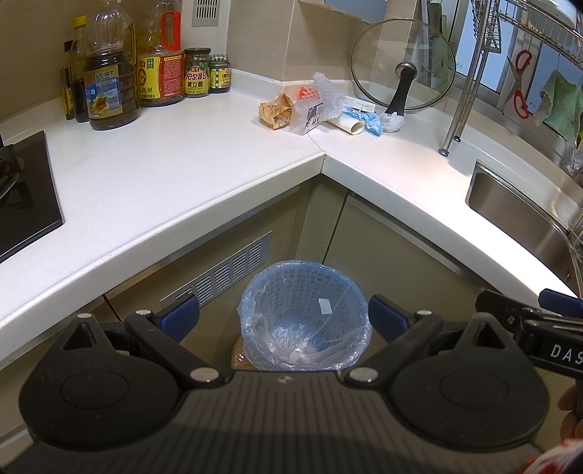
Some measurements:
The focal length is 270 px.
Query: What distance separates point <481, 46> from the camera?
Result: roughly 36.0 centimeters
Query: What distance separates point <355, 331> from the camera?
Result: roughly 49.4 centimeters
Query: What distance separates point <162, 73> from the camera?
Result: roughly 46.7 centimeters
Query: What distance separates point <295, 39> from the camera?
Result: roughly 49.7 centimeters
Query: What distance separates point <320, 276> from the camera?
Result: roughly 56.9 centimeters
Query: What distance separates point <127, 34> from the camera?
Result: roughly 34.3 centimeters
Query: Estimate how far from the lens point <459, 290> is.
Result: roughly 36.7 centimeters
